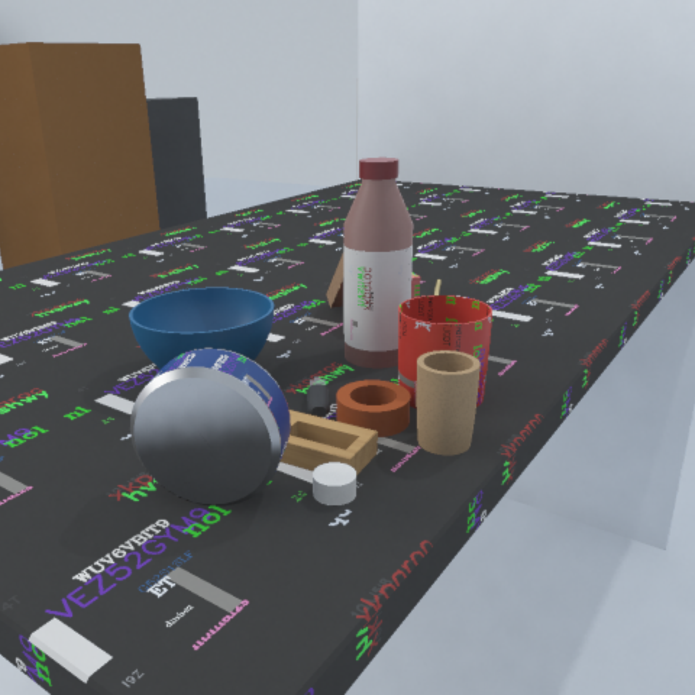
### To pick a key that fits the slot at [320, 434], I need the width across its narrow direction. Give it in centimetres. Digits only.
1.9

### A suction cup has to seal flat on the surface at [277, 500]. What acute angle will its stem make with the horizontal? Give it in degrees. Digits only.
90

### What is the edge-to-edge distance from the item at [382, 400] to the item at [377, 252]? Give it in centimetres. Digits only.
6.5

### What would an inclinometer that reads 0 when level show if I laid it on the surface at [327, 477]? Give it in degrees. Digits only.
1

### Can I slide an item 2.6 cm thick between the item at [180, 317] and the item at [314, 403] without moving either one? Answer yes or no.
yes

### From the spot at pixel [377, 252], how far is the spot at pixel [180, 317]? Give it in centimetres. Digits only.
17.7

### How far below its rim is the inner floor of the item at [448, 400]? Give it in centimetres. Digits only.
5.1

